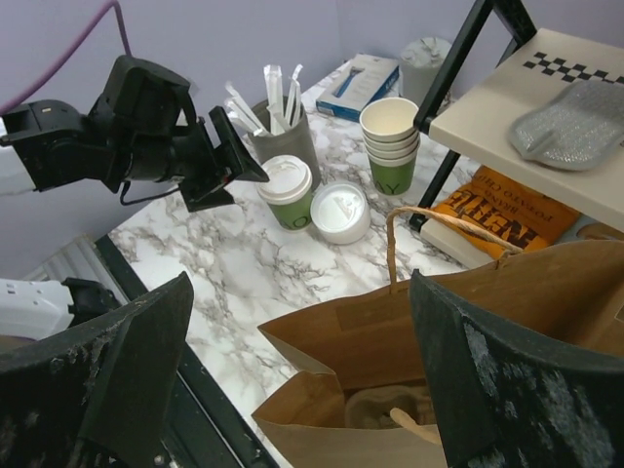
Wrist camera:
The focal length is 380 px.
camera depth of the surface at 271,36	0.81 m
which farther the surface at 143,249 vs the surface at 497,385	The surface at 143,249
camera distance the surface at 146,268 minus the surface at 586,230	0.16 m
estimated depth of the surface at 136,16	0.62 m
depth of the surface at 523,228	0.53 m
